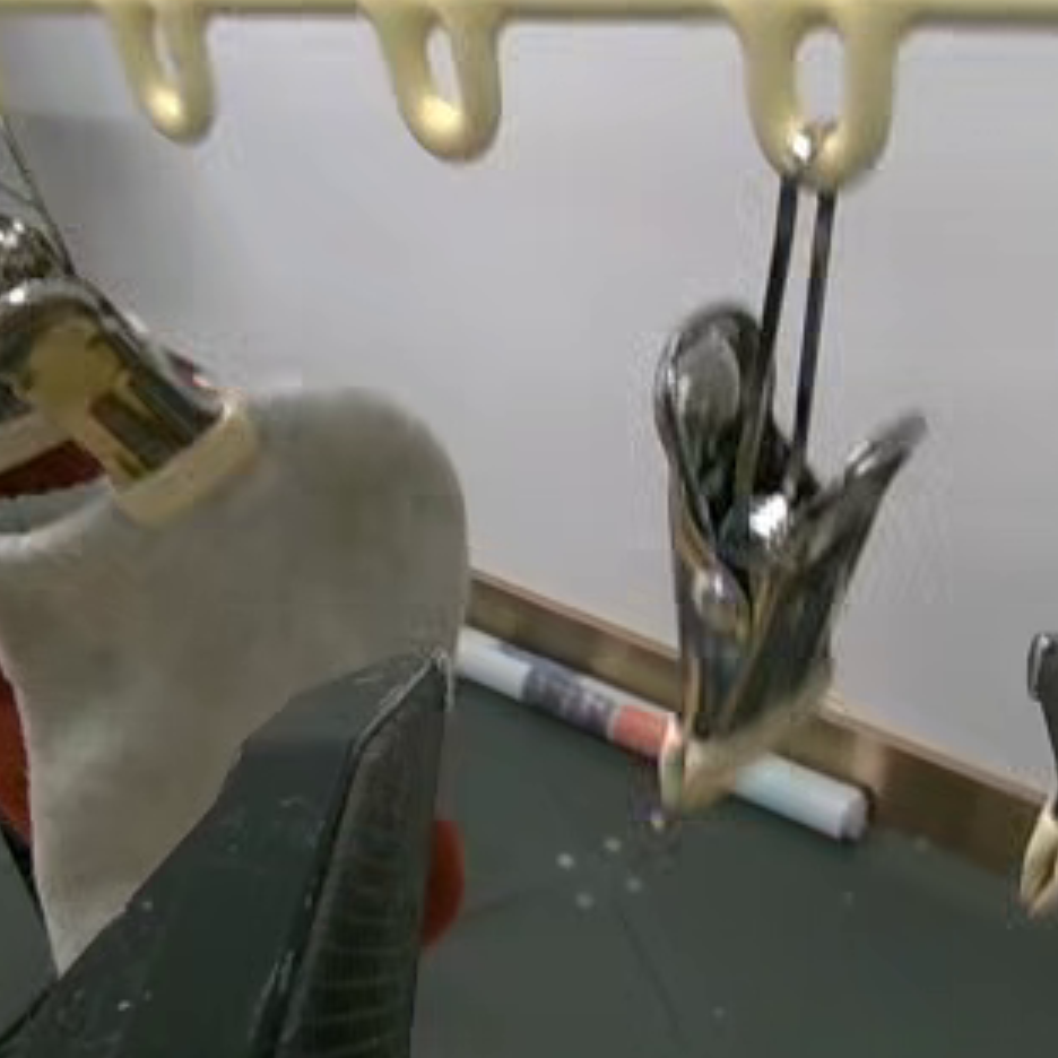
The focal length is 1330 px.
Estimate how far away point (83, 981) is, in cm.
6.5
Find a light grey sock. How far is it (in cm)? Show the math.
Position in the image: (147, 642)
Endpoints: (23, 733), (467, 565)
Apparent size = sqrt((467 - 23)^2 + (733 - 565)^2) = 475 px
Actual size ≈ 7.6 cm
Distance from the camera = focal length * actual size / apparent size = 1330 * 7.6 / 475 = 21.3 cm
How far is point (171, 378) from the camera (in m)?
0.180
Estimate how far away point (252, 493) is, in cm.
19.9
